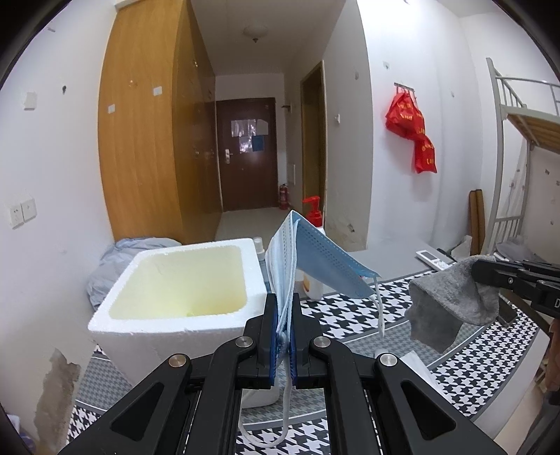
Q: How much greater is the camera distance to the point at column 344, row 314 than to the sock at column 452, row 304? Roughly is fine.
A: 9 inches
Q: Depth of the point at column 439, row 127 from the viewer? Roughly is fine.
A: 48 inches
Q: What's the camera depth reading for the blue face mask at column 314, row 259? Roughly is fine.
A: 6 inches
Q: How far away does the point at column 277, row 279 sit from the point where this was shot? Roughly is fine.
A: 4 inches
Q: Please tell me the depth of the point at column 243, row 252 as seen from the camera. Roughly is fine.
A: 10 inches
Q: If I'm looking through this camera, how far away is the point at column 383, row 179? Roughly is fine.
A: 52 inches
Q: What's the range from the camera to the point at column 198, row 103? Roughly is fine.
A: 69 inches
